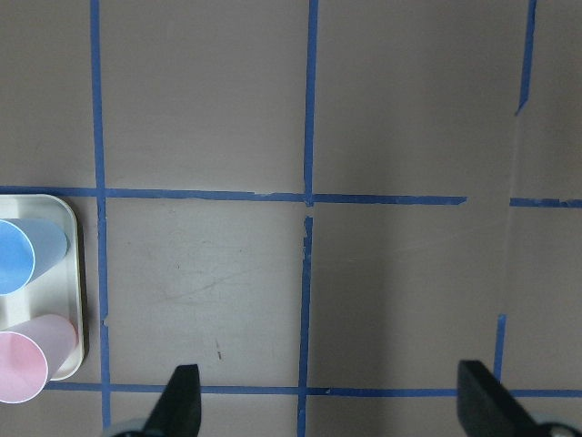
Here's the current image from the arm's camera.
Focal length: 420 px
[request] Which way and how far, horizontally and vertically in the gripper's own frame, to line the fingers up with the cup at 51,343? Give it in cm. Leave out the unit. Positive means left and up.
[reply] 26.9, -10.4
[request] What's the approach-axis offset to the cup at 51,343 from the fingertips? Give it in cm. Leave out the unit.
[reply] 27.0
